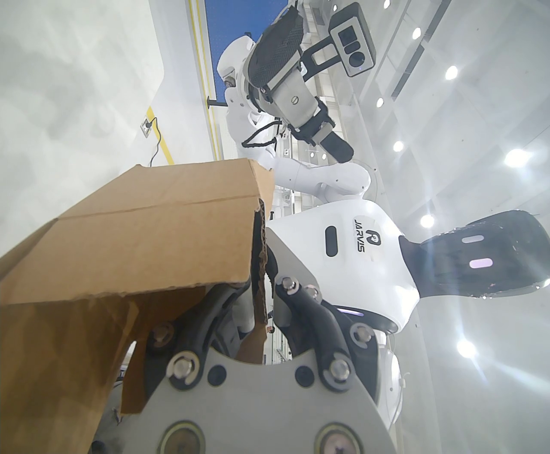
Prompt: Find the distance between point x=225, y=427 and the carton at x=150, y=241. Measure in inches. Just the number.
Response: 2.5

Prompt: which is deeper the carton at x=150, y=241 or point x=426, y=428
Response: point x=426, y=428

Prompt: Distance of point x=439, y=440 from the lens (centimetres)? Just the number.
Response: 258.5

